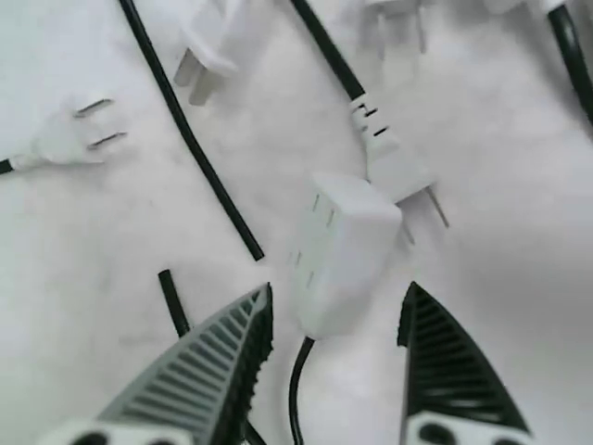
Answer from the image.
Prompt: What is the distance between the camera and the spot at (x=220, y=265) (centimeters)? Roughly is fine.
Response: 17 cm

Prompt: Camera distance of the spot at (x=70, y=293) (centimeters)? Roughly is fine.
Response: 19 cm

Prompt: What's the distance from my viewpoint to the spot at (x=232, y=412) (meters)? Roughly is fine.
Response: 0.08 m

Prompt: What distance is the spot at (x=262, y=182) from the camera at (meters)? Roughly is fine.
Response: 0.16 m

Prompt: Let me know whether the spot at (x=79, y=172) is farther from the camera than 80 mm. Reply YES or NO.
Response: YES

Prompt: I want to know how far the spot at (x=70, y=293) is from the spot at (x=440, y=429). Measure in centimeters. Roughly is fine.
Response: 17 cm

